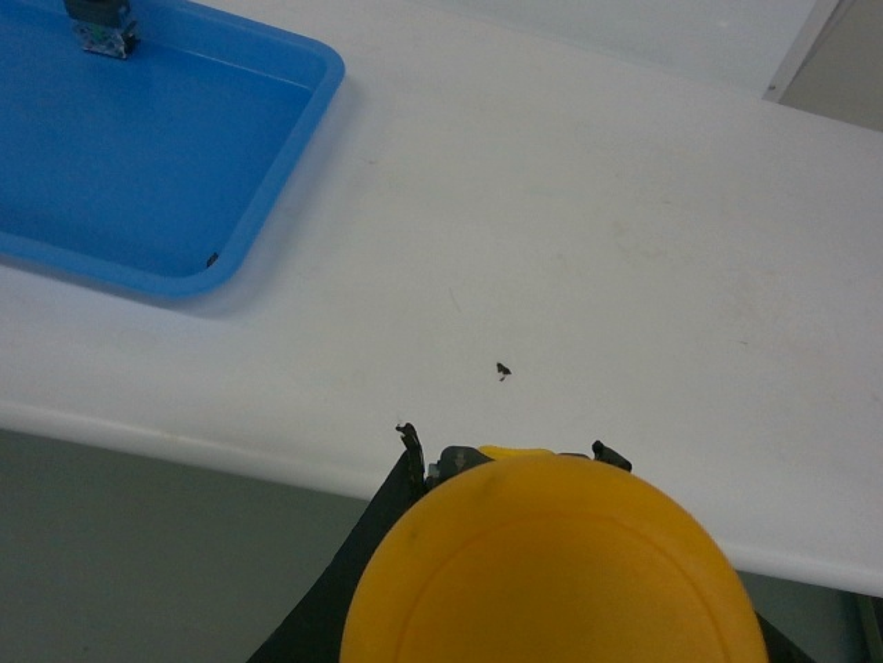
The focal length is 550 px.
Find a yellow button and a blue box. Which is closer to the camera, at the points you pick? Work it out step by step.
Yellow button: pixel (552, 569), depth ≈ 6.2 cm
Blue box: pixel (180, 180), depth ≈ 36.4 cm
Depths: 6.2 < 36.4
Closer to the camera: yellow button
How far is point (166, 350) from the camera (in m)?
0.303
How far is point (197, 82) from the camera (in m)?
0.416
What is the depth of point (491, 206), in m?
0.413
